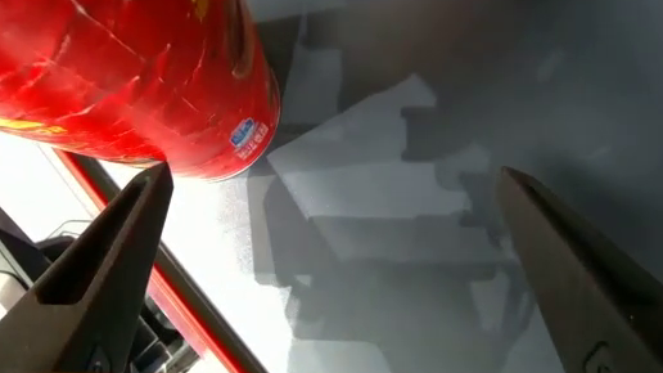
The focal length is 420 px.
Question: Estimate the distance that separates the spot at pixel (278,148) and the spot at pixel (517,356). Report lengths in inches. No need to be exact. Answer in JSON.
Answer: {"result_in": 6}

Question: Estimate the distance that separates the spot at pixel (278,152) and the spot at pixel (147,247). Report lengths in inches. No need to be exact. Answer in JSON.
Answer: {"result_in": 4}

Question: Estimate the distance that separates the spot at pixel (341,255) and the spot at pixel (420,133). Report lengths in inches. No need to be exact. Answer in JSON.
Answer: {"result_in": 3}

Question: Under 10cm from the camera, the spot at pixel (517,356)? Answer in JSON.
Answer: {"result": false}

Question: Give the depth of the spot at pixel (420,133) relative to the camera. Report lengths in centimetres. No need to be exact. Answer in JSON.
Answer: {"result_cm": 20}

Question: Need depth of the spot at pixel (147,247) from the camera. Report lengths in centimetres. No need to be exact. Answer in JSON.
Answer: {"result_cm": 10}

